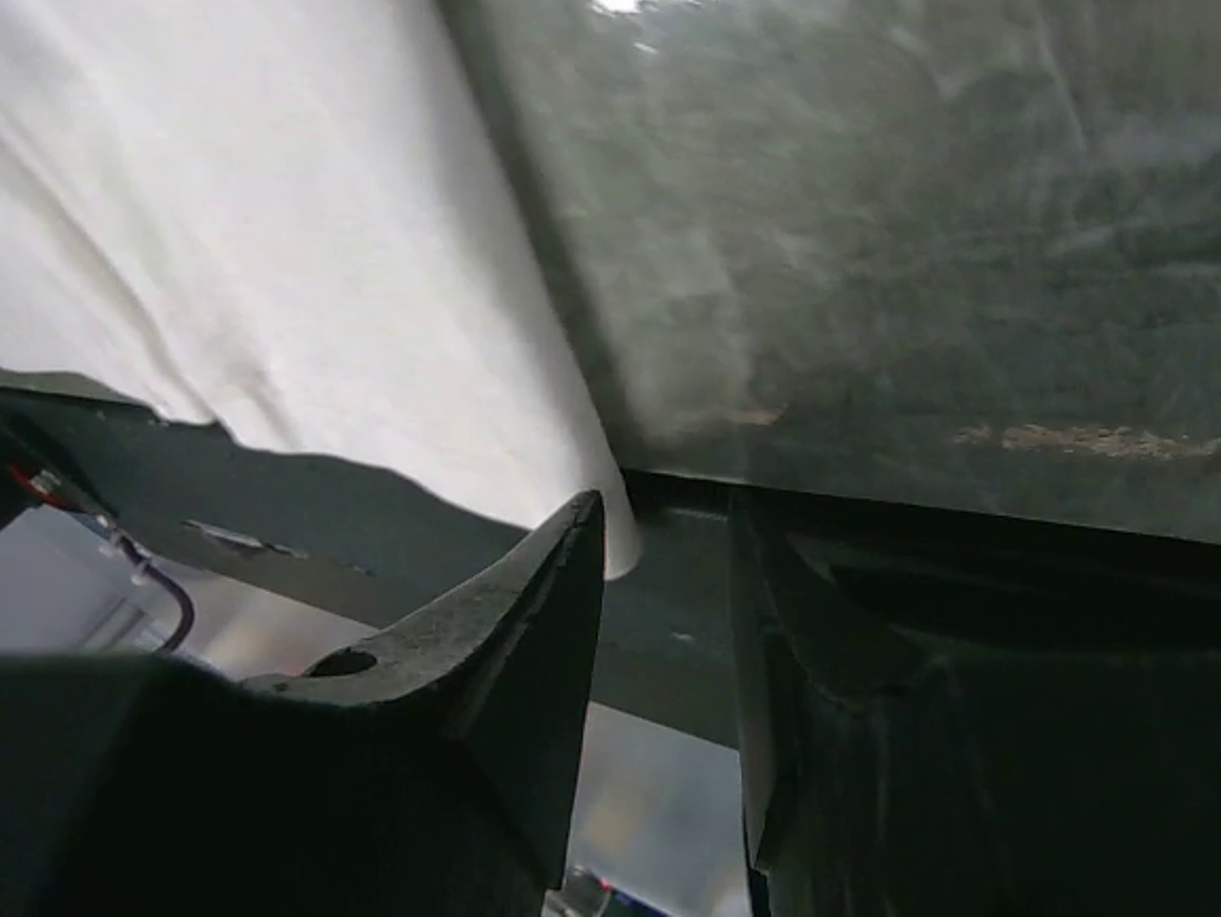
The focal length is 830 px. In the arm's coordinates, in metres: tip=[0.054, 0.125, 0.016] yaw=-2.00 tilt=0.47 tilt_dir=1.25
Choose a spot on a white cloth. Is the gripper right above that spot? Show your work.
White cloth: pixel (260, 229)
Going straight down, the gripper lands at: (683, 476)
Offset right in the picture ≈ -0.084 m
Offset up in the picture ≈ 0.031 m
Picture right, in the arm's axes = (cos(yaw), sin(yaw)) = (cos(-2.00), sin(-2.00)) = (-0.416, -0.909)
Picture up, in the arm's axes = (-sin(yaw), cos(yaw)) = (0.909, -0.416)
Move = offset right × picture right + offset up × picture up = -0.084 × (-0.416, -0.909) + 0.031 × (0.909, -0.416) = (0.063, 0.063) m
Target = tip + move = (0.054, 0.125) + (0.063, 0.063) = (0.117, 0.188) m
Length of the move = √(0.063² + 0.063²) = 0.089 m
Lined up (within 0.02 m)? 0.089 ≥ 0.02, so no
